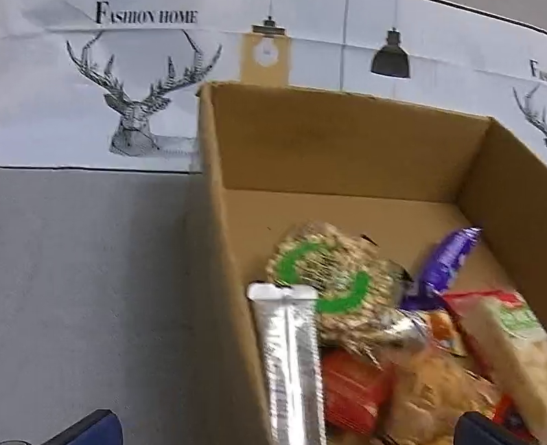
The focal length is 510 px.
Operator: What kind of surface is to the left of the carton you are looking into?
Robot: A plain grey surface.
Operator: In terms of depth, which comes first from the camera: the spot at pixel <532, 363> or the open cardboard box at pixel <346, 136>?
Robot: spot at pixel <532, 363>
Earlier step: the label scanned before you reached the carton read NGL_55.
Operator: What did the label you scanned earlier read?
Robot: The label scanned earlier read NGL_55.
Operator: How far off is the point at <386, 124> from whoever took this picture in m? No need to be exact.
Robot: 0.45
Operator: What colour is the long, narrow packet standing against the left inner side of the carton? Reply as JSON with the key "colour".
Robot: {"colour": "silver"}
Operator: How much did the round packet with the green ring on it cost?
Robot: Can't tell from the photo.
